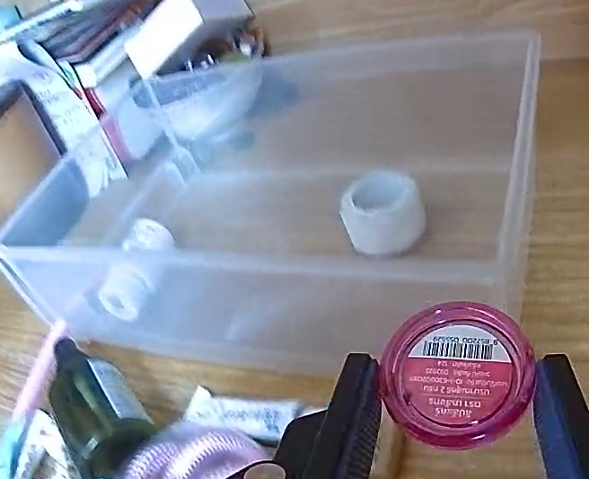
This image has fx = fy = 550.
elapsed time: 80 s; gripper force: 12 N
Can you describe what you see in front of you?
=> A clear plastic bin sits on a wooden surface with a roll of white tape and another small white item inside it. My gripper is holding a round pink container with a barcode label, just in front of the bin. Around the bin are a dark green bottle, a tube and assorted other clutter.
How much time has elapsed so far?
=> 80 s have elapsed so far.
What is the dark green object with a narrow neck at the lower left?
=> A bottle
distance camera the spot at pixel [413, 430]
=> Approximately 4.5 inches.
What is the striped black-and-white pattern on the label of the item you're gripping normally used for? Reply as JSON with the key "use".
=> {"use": "identifying a product when scanned"}
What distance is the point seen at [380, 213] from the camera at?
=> Approximately 9.7 inches.
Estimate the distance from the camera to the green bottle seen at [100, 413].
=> Approximately 8.0 inches.
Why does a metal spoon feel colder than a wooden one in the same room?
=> Metal conducts heat away from your hand faster than wood does.
